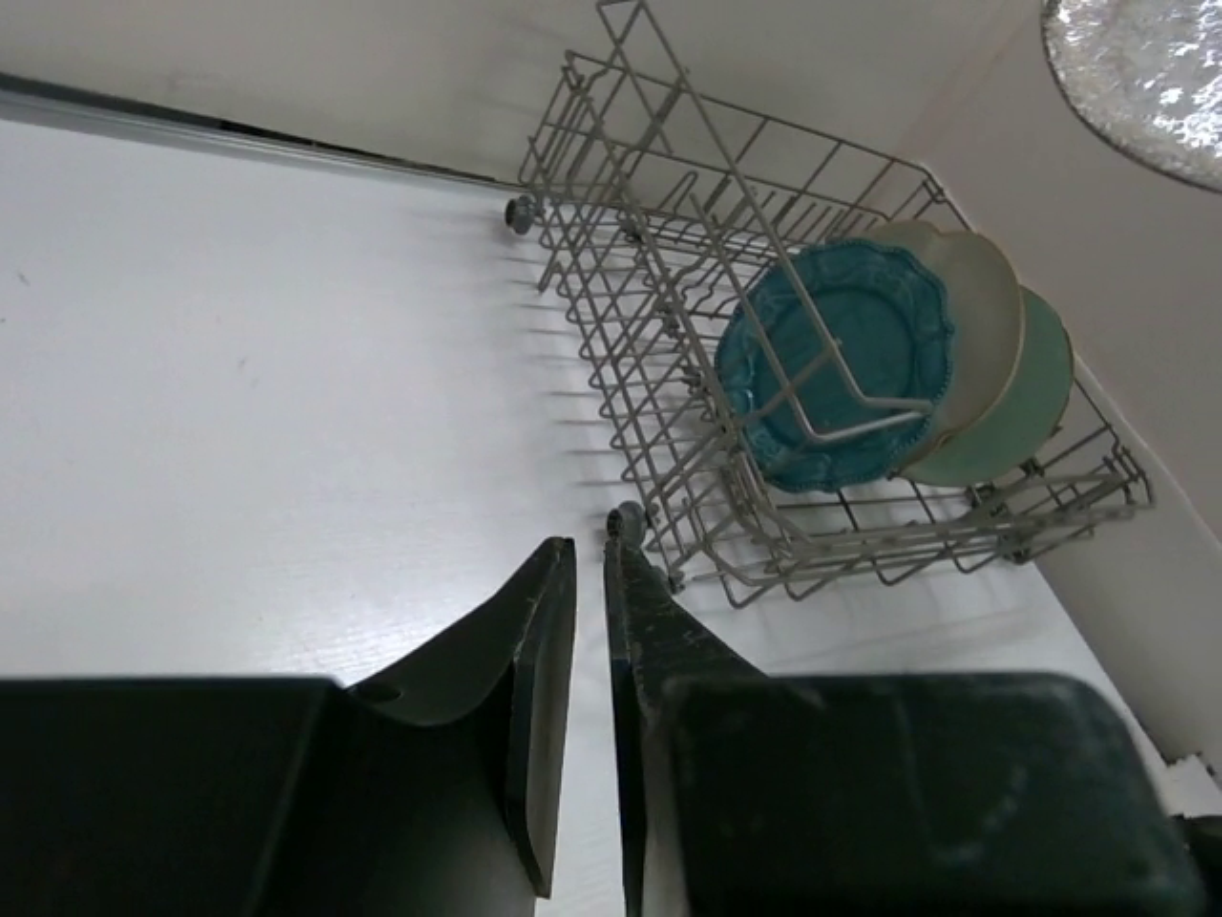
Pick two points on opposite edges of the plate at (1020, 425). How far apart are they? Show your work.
Real span ≈ 15.6 cm
Edges: (954, 487), (1060, 326)
Apparent span = √((1060 − 954)² + (487 − 326)²) = 193 px
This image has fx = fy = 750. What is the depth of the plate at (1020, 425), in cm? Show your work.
Depth = focal length × real span ÷ apparent span = 750 × 15.6 ÷ 193 = 60.6 cm
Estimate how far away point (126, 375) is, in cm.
44.7
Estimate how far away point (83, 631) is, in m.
0.367
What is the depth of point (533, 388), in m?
0.602
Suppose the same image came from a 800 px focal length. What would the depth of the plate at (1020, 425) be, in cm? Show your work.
Depth = focal length × real span ÷ apparent span = 800 × 15.6 ÷ 193 = 64.7 cm
